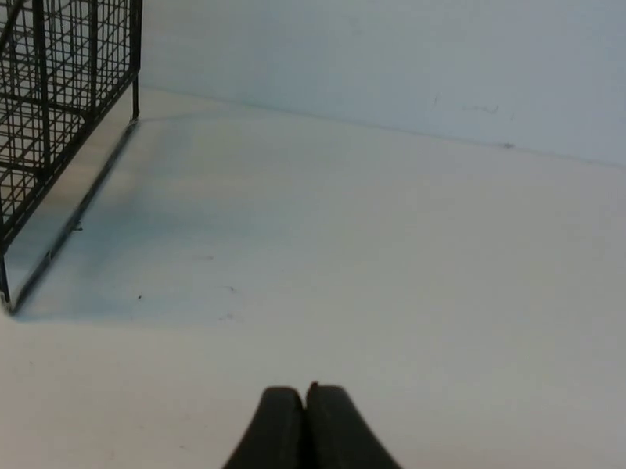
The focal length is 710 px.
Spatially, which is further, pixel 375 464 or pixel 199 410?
pixel 199 410

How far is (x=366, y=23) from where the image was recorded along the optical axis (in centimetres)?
53.1

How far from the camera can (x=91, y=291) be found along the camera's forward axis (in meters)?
0.362

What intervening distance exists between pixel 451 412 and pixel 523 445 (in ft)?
0.114

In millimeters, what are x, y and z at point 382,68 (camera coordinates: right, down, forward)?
(53, -127, 551)

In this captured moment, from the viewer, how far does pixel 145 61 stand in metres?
0.560

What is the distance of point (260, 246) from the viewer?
42.1 cm

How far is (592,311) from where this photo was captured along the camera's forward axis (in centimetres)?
42.6

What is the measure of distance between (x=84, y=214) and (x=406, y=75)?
0.272 meters

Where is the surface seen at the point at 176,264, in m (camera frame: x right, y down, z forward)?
(-0.076, 0.017, 0.392)

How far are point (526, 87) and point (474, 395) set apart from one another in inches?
11.39

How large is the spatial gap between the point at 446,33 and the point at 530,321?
0.769 feet

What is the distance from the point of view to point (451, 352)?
375 mm

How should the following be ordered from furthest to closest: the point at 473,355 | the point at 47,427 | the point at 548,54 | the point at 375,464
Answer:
the point at 548,54, the point at 473,355, the point at 47,427, the point at 375,464

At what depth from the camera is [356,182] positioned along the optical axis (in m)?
0.503

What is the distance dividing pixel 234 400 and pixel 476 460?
0.111 metres

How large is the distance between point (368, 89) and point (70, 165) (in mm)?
238

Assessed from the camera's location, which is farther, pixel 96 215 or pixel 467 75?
pixel 467 75

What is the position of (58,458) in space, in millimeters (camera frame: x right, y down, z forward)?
(-102, 90, 278)

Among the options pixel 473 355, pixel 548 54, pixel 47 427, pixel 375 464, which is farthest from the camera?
pixel 548 54

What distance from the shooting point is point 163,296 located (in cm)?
36.9

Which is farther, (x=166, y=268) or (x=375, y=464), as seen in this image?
(x=166, y=268)

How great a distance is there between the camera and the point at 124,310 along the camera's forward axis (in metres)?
0.355
